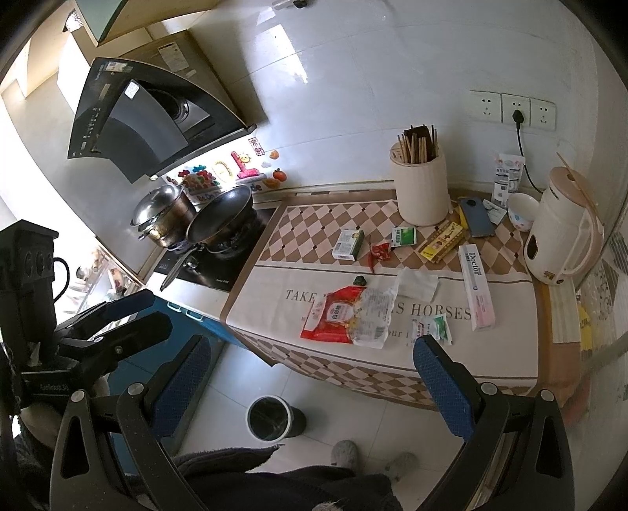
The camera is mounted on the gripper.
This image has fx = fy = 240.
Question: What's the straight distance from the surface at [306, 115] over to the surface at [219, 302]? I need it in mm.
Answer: 660 mm

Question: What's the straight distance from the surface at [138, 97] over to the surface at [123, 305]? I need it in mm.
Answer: 637 mm

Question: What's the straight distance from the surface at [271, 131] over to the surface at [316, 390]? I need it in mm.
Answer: 1212 mm

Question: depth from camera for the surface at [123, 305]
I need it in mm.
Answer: 184 mm

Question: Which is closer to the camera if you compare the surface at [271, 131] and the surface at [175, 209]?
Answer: the surface at [271, 131]

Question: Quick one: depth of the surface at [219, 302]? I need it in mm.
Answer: 764 mm

